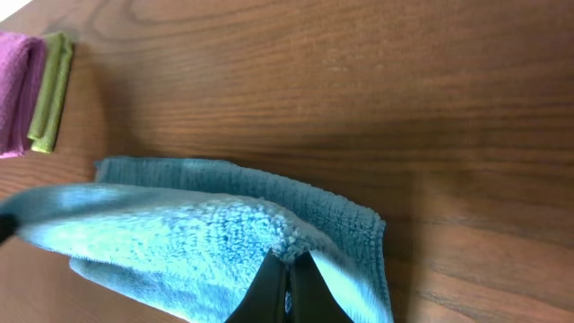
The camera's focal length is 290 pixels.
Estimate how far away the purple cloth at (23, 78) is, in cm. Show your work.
Real span: about 14.2 cm
Edge pixels: (23, 35), (23, 154)
Apparent span = 154 - 35 = 119 px
Distance = focal length * real span / apparent span = 290 * 14.2 / 119 = 34.6 cm
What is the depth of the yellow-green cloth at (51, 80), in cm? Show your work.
Real span: about 15.4 cm
Edge pixels: (40, 151), (60, 32)
Apparent span = sqrt((60 - 40)^2 + (151 - 32)^2) = 121 px
Distance = focal length * real span / apparent span = 290 * 15.4 / 121 = 36.9 cm
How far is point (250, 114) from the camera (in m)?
0.21
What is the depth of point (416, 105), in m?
0.15
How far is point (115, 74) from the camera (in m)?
0.32
